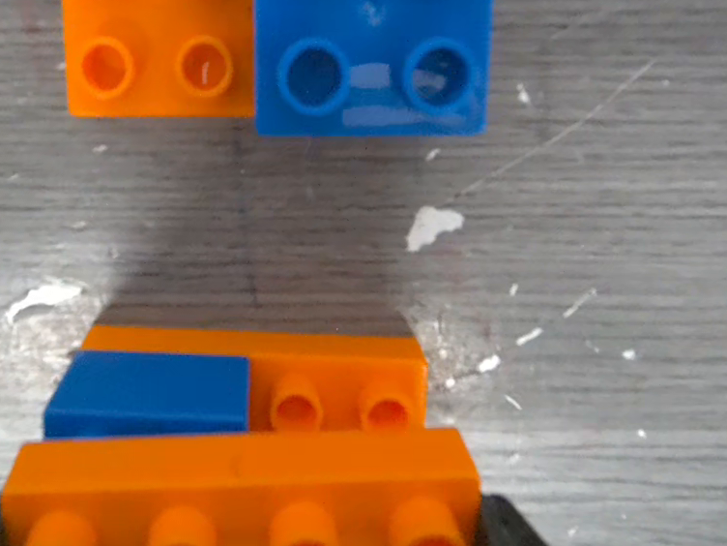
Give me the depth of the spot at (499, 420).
13.8 centimeters.
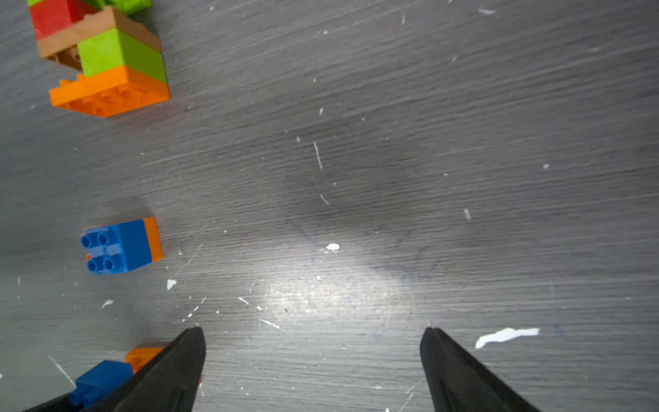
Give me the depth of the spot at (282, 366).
17.2 centimeters.
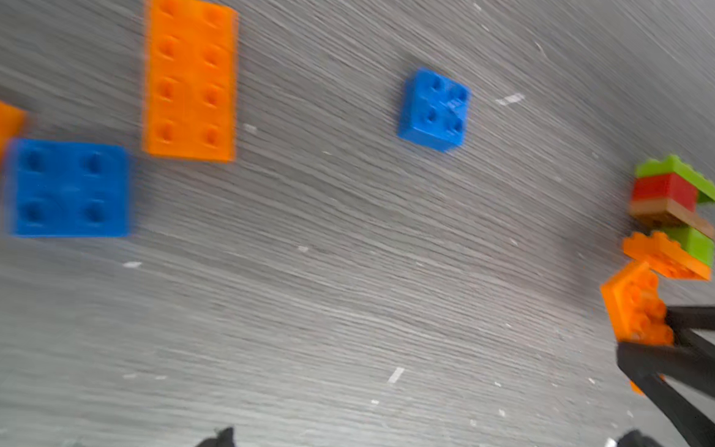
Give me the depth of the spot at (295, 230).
20.6 centimeters.
